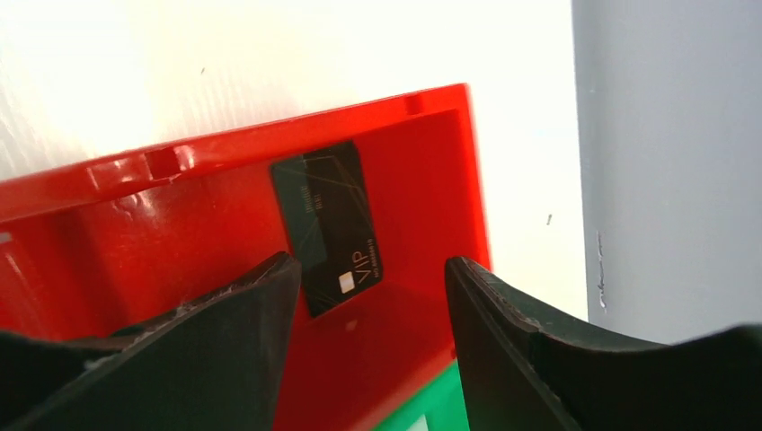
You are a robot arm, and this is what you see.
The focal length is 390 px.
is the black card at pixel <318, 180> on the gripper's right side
No.
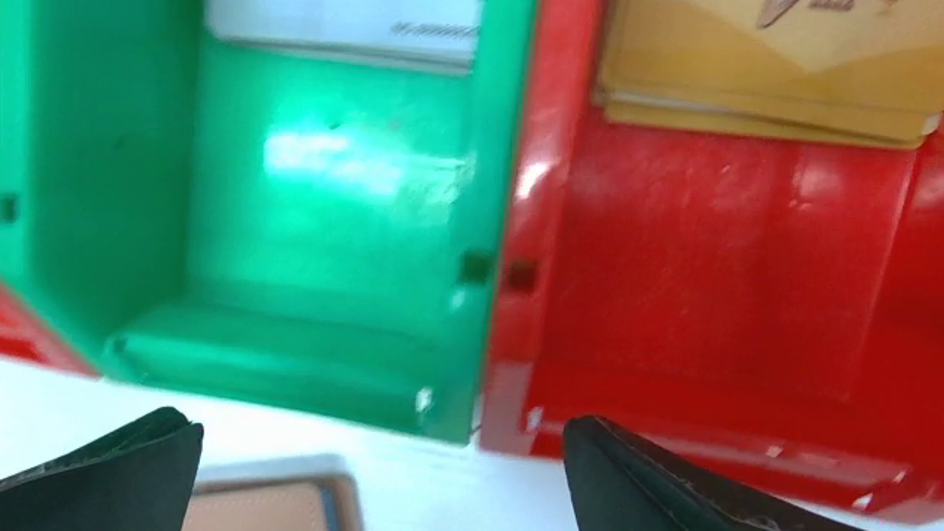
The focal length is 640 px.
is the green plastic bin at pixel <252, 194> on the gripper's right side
No.
